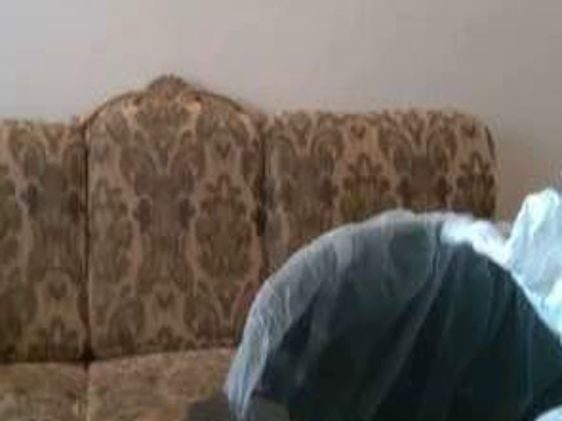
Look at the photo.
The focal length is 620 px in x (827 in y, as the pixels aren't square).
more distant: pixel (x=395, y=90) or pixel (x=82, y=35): Pixel (x=395, y=90)
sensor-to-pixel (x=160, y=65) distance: 2.0 meters
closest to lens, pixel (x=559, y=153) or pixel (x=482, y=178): Pixel (x=482, y=178)
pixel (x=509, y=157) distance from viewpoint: 2.4 meters
